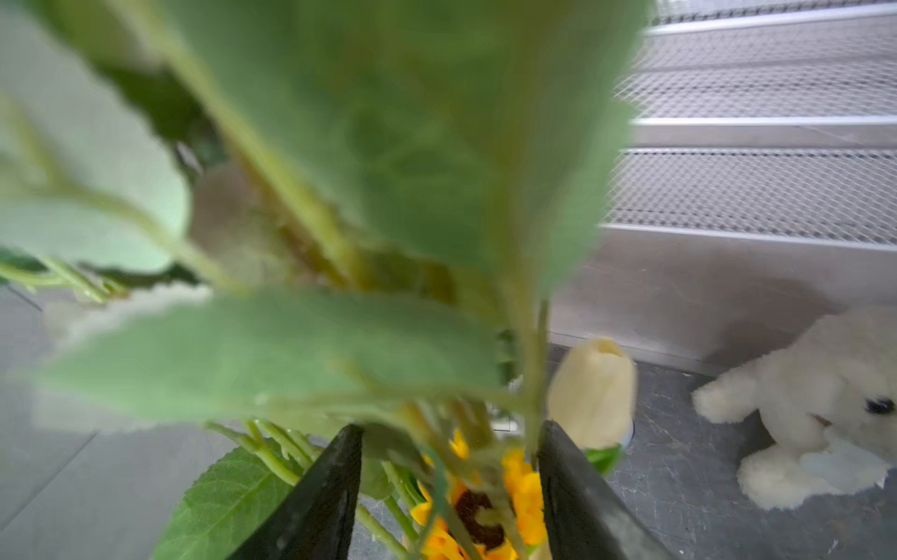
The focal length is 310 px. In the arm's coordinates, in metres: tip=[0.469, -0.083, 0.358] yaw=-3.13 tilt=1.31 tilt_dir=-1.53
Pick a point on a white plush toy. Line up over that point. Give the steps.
White plush toy: pixel (815, 413)
Where the gripper would land: (448, 444)
Offset right in the image ≈ 0.307 m
Offset up in the image ≈ 0.089 m
Image right, in the arm's axes = (cos(yaw), sin(yaw)) = (cos(-3.13), sin(-3.13)) = (-1.000, -0.012)
Image up, in the arm's axes = (-sin(yaw), cos(yaw)) = (0.012, -1.000)
Move = offset right · image right + offset up · image up = 0.307 · (-1.000, -0.012) + 0.089 · (0.012, -1.000) = (-0.306, -0.093) m
Target = tip + move = (0.469, -0.083) + (-0.306, -0.093) = (0.163, -0.176) m
Distance to move = √((-0.306)² + (-0.093)²) = 0.320 m
Already lined up (within 0.02 m)? 0.320 ≥ 0.02, so no
